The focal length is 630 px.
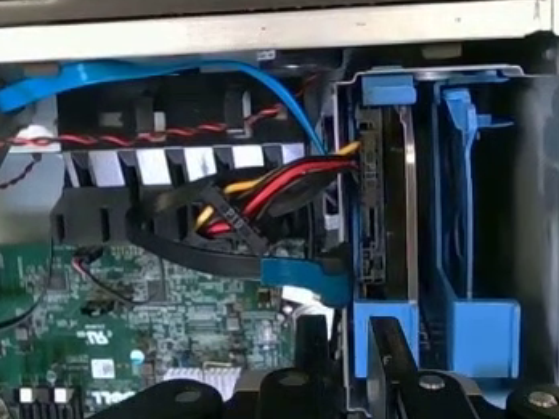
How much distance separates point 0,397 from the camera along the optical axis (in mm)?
394

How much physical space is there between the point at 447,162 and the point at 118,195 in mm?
141

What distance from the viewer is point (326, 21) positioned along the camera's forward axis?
0.594 ft

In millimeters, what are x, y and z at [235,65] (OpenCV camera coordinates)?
(-16, -53, 227)

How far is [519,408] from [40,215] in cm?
33.2

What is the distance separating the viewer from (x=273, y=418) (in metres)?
0.096

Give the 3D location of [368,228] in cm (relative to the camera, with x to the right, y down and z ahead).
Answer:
(3.0, 0.6, 21.1)

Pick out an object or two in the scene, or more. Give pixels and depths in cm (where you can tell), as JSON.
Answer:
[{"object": "blue data cable", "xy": [110, 73]}, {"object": "disk", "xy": [386, 203], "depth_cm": 21.0}, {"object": "blue drive cage", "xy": [469, 235], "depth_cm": 22.6}]

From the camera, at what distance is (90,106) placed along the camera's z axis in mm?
265

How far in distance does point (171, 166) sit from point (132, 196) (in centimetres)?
2.4

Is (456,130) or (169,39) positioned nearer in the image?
(169,39)

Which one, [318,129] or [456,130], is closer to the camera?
[456,130]

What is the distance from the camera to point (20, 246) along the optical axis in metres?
0.373

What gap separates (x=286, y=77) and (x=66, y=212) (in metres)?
0.117

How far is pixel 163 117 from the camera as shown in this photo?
0.845 feet

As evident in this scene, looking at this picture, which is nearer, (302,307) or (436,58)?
(436,58)

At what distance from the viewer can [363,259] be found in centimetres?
21.3

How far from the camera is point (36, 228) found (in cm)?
38.2
